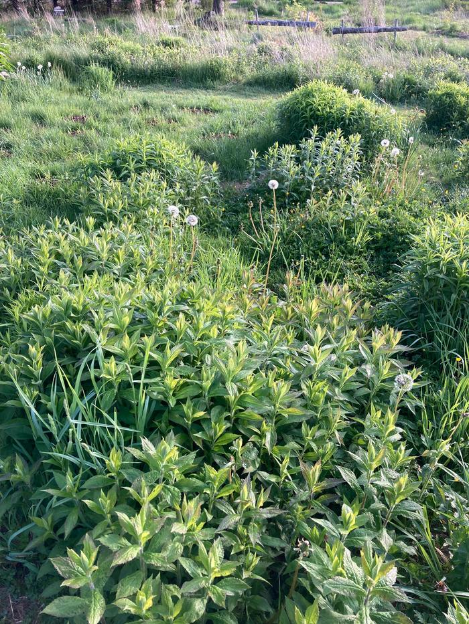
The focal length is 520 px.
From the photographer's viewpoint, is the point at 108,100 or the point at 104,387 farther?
the point at 108,100

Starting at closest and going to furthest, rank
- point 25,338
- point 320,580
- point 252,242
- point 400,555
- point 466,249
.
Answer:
point 320,580 → point 400,555 → point 25,338 → point 466,249 → point 252,242

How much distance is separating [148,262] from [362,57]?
8.99 m

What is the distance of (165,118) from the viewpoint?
7414mm

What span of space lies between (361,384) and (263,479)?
696 millimetres

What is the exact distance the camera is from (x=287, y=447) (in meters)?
2.19

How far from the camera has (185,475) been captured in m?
2.16

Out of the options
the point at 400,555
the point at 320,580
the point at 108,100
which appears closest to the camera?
the point at 320,580

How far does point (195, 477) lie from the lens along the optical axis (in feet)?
6.93

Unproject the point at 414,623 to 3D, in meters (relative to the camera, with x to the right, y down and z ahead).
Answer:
(0.65, 1.13, 1.86)

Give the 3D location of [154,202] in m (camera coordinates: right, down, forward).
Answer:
(-0.68, -0.93, 4.40)

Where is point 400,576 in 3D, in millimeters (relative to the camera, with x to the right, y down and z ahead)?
(573, 914, 1782)

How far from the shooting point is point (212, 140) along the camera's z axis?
21.1 feet

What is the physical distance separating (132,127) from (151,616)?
638 cm

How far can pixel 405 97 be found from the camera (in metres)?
8.73

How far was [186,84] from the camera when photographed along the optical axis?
381 inches

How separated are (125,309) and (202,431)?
0.72 metres

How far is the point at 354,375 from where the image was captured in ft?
8.57

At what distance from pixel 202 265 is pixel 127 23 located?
12.9m

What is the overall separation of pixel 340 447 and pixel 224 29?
13414 mm

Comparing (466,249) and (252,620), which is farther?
(466,249)

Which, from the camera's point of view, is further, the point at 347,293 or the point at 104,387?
the point at 347,293

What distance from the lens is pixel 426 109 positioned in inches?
297
